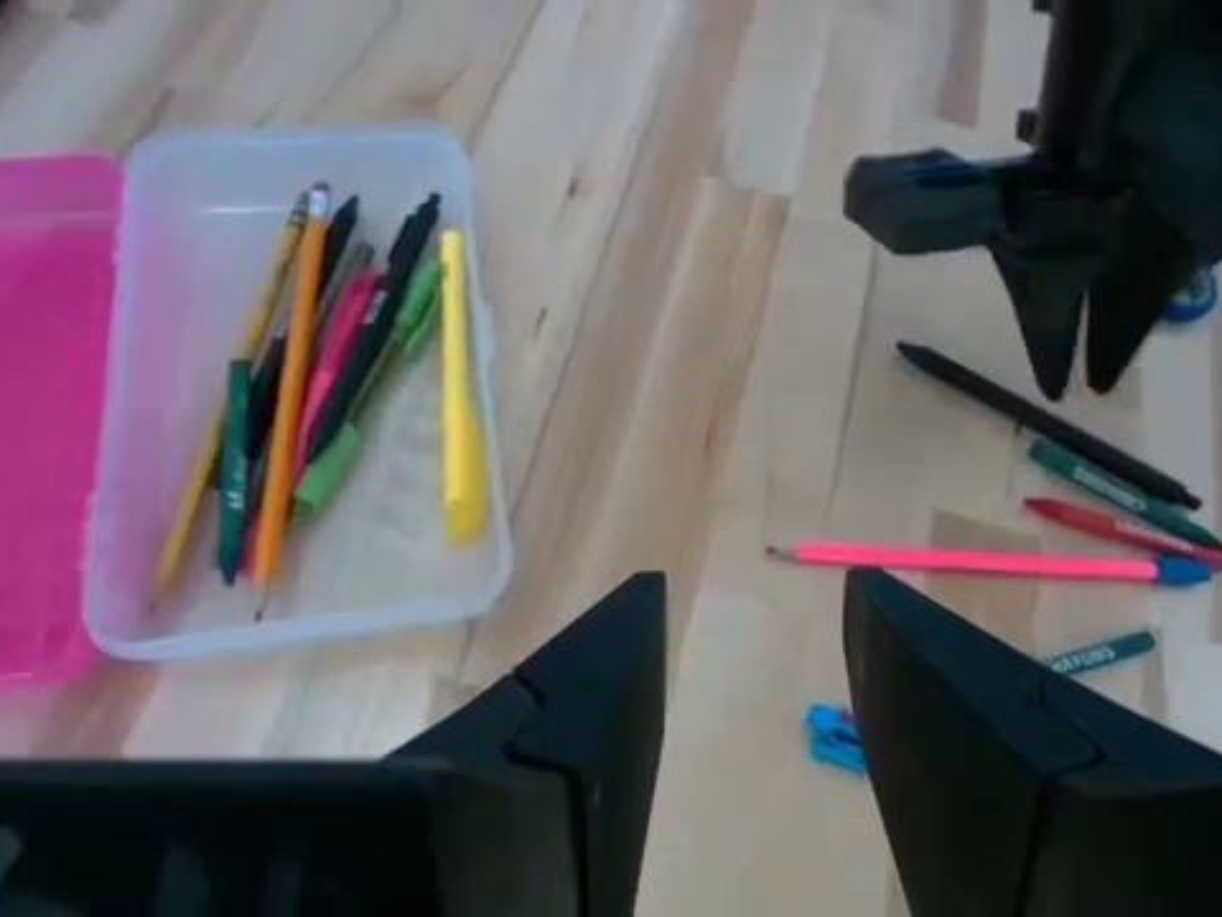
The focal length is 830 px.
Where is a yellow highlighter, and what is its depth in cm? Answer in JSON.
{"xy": [462, 419], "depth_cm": 32.2}
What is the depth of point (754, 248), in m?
0.39
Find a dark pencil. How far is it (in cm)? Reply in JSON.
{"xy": [925, 357], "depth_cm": 36.8}
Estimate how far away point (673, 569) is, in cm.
31.9
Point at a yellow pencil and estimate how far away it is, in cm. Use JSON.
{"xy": [166, 569], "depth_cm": 28.5}
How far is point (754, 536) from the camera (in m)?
0.33
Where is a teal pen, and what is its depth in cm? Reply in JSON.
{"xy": [1050, 457], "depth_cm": 35.4}
